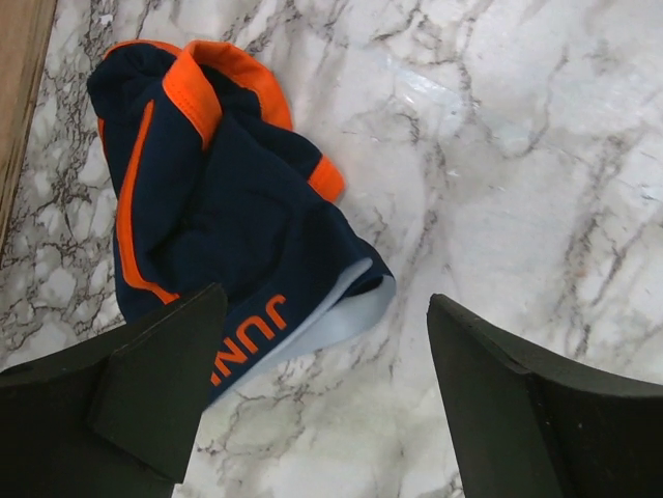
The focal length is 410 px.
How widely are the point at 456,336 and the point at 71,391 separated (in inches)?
3.47

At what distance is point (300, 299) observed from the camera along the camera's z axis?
0.22m

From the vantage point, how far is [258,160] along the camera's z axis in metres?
0.20

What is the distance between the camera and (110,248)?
26.3 cm

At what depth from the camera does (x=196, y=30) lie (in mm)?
232

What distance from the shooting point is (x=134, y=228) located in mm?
185

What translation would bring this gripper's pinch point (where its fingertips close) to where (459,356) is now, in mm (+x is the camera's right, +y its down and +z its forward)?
(39, 8, -42)

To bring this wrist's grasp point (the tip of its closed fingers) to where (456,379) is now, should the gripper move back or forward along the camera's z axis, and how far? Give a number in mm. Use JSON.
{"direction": "back", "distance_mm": 39}

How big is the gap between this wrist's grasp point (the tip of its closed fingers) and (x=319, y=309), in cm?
6.4

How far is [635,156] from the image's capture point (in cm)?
19.8

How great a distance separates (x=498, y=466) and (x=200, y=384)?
0.290 ft

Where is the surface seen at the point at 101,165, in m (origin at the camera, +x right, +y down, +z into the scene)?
(-0.149, -0.056, 0.256)

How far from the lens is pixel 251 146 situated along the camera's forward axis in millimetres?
201

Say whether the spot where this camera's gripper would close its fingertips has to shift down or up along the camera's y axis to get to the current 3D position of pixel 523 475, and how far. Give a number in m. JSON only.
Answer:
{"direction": "down", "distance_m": 0.020}

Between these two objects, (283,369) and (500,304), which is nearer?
(500,304)

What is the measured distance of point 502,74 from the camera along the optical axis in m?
0.20

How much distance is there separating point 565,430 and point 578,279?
182 millimetres

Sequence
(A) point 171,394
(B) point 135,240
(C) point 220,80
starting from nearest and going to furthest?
1. (A) point 171,394
2. (B) point 135,240
3. (C) point 220,80

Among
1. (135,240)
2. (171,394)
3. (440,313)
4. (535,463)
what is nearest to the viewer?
(535,463)

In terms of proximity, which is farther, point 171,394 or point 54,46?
point 54,46

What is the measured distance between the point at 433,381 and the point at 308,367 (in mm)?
75

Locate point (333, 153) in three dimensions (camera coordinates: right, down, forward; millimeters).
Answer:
(-1, -56, 227)

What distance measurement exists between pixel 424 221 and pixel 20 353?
0.978ft

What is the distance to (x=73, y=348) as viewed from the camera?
0.09 m

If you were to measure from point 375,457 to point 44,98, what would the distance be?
1.012 feet

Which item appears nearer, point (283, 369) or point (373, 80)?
point (373, 80)

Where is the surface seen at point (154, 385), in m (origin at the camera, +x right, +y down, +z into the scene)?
(-0.043, 0.032, 0.098)
